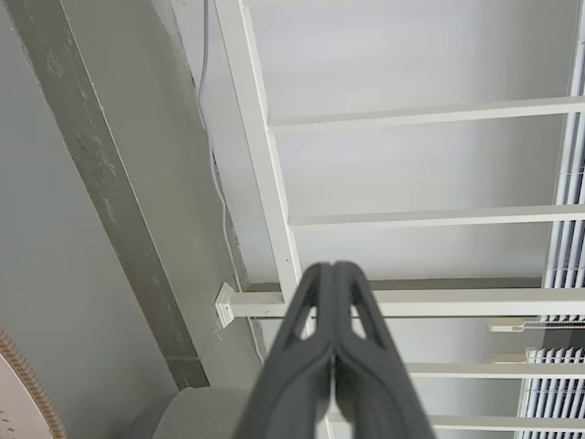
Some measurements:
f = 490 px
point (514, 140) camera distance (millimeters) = 990
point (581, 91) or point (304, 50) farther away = point (304, 50)
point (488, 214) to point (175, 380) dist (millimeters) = 686
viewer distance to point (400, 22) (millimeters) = 920
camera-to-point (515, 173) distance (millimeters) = 1024
